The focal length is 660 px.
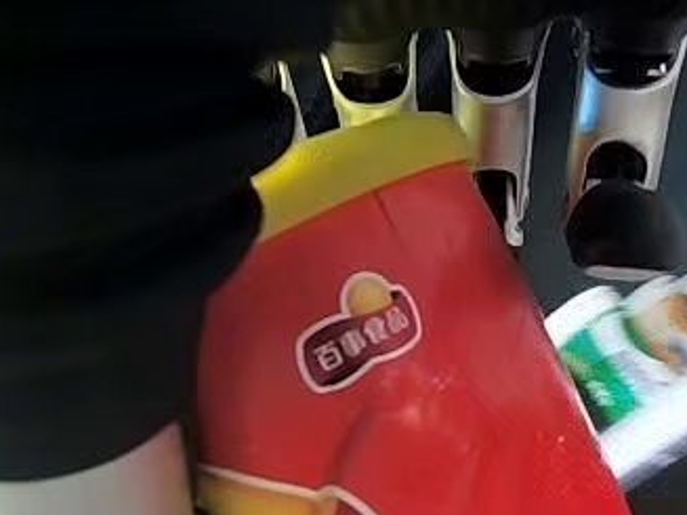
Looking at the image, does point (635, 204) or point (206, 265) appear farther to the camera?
point (635, 204)

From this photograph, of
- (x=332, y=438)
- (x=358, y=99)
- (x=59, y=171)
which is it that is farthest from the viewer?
(x=358, y=99)

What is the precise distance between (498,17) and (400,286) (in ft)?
0.12

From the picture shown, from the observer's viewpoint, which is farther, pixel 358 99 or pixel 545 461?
pixel 358 99

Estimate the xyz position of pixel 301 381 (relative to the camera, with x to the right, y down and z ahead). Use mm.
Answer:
(-5, 16, 88)

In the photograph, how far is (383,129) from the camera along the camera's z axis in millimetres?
99

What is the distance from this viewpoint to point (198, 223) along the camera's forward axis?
6.5 centimetres

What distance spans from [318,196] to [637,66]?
0.183ft

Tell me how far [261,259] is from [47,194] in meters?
0.04

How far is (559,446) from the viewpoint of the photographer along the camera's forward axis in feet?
0.31

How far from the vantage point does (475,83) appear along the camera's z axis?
119 mm

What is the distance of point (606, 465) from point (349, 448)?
0.147ft

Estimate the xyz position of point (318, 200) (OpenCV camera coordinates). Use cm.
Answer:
(-0.3, -0.8, 9.3)

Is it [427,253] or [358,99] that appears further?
[358,99]

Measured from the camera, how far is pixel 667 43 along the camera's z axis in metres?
0.10

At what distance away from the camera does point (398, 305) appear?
0.295 ft

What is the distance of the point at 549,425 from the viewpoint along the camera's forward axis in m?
0.10

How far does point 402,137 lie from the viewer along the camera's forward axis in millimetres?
99

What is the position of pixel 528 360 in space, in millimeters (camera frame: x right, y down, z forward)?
(28, 15, 96)

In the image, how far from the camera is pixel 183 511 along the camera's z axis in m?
0.08

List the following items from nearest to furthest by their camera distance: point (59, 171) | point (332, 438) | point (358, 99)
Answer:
1. point (59, 171)
2. point (332, 438)
3. point (358, 99)

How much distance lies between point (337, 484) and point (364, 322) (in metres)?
0.02

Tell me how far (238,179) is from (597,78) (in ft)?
0.24
